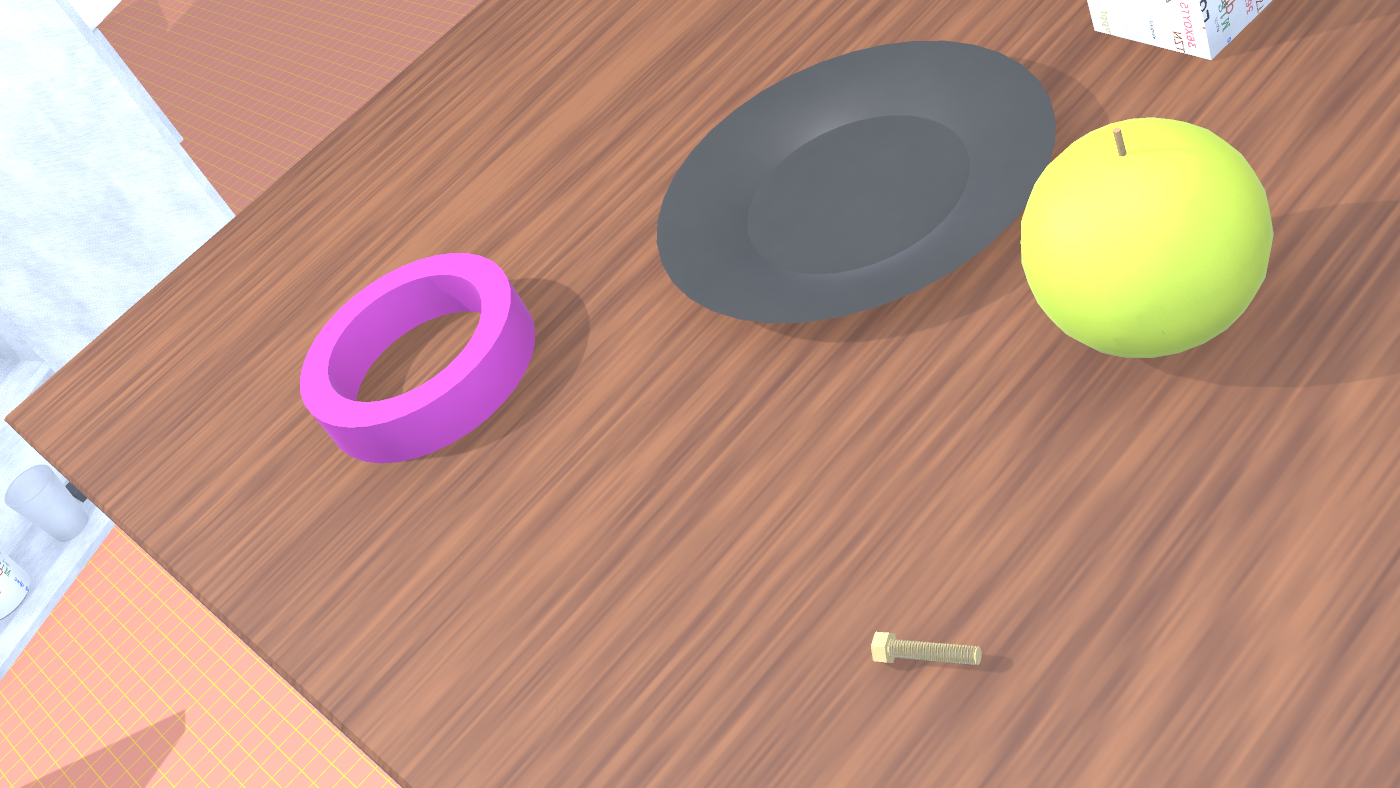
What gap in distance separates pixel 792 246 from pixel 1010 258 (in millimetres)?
96

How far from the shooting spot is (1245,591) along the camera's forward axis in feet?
1.508

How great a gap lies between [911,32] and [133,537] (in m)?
0.428

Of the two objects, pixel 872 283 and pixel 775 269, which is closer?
pixel 872 283

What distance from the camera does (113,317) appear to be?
198.3 cm

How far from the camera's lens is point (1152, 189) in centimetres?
48.4

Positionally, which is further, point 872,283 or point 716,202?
point 716,202

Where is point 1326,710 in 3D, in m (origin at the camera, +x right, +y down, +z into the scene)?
(0.174, 0.088, 0.425)

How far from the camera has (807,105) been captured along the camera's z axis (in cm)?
69.7

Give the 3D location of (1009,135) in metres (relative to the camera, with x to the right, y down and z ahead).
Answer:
(0.127, -0.106, 0.627)

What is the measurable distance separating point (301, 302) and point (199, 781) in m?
1.196

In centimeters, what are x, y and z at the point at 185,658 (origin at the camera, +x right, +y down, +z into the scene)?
(-65.1, 33.5, 194.2)

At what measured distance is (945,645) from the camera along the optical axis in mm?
479

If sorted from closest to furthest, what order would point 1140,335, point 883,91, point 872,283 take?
point 1140,335
point 872,283
point 883,91

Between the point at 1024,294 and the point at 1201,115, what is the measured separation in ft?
0.360

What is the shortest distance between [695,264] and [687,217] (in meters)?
0.034

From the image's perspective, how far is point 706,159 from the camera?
2.277 feet

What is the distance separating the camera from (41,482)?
7.164 ft

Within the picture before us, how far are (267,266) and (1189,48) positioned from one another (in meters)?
0.469

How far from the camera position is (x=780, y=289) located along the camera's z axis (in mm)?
618

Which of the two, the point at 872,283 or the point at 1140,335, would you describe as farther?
the point at 872,283

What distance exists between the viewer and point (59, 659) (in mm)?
2036

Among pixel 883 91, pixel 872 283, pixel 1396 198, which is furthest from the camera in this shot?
pixel 883 91
